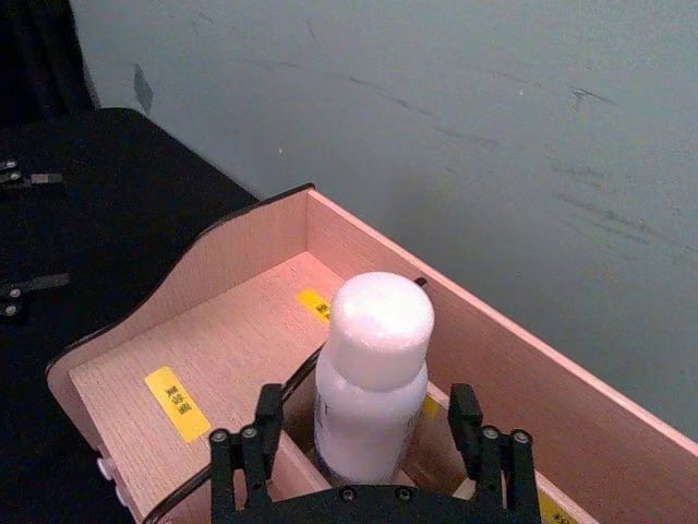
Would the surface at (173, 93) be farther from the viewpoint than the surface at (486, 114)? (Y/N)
Y
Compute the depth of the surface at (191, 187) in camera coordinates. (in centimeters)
53.7
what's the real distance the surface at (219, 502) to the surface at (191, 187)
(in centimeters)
48.0
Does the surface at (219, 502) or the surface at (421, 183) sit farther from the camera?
surface at (421, 183)
